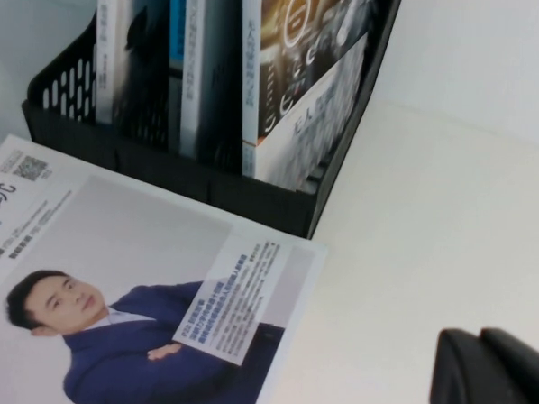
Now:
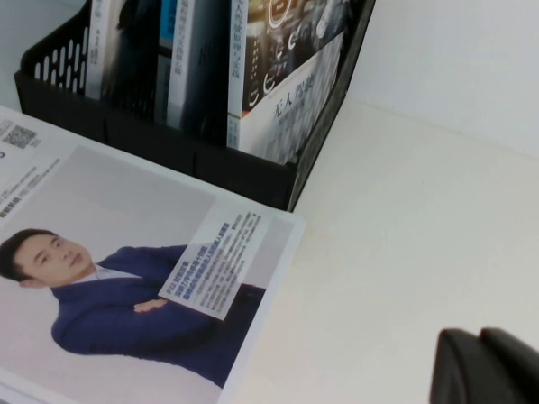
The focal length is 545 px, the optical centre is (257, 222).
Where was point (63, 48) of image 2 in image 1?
[72, 69]
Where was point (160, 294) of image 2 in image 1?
[175, 338]
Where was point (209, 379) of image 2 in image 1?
out of view
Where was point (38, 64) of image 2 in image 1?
[46, 90]
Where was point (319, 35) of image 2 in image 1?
[340, 43]
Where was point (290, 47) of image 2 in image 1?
[309, 62]
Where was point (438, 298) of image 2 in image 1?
[473, 324]
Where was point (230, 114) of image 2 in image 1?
[245, 142]
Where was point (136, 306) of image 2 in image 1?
[150, 352]
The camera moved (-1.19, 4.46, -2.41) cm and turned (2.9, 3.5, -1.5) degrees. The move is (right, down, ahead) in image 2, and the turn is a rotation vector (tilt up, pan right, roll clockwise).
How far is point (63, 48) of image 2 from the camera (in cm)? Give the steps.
Same point in image 1: (72, 69)
Lens distortion: small
Without the rotation = (72, 69) rotated by (-2.9, -3.5, 1.5) degrees = (41, 90)
Shift in y = 90 - 48 = 42 px
Pixels from centre = 90 - 222 = -132 px
Depth = (focal length × move down - pixels from centre × move ahead) / shift = (545 × 4.46 - (-132) × (-2.41)) / 42 = (2430.7 - 318.12) / 42 = 2112.58 / 42 = 50.3 cm
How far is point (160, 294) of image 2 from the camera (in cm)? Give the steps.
Same point in image 1: (175, 338)
Lens distortion: small
Without the rotation = (175, 338) rotated by (-2.9, -3.5, 1.5) degrees = (136, 366)
Shift in y = 366 - 294 = 72 px
Pixels from centre = 366 - 222 = 144 px
Depth = (focal length × move down - pixels from centre × move ahead) / shift = (545 × 4.46 - 144 × (-2.41)) / 72 = (2430.7 - (-347.04)) / 72 = 2777.74 / 72 = 38.6 cm
